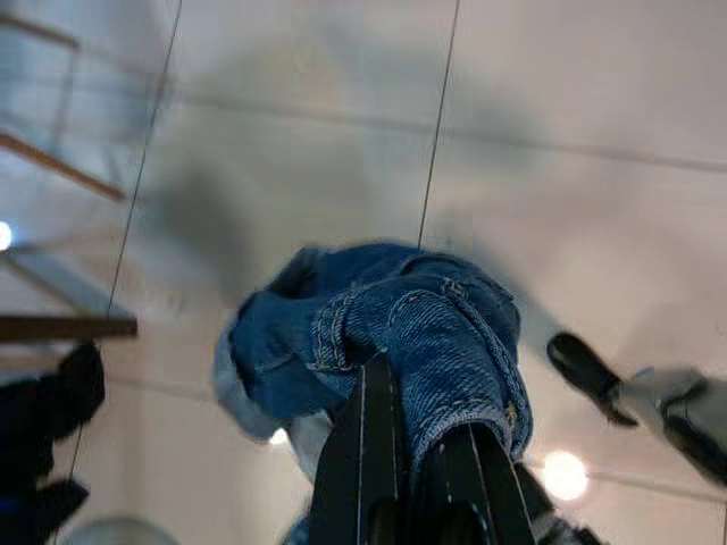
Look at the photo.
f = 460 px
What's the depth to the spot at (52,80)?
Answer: About 92.9 cm.
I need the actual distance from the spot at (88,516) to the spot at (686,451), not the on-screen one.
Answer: About 95.9 cm.
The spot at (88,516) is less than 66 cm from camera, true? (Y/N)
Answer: N.
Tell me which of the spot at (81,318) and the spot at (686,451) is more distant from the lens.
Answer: The spot at (81,318).
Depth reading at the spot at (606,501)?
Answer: About 75.3 cm.
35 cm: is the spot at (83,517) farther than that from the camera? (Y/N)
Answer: Y.
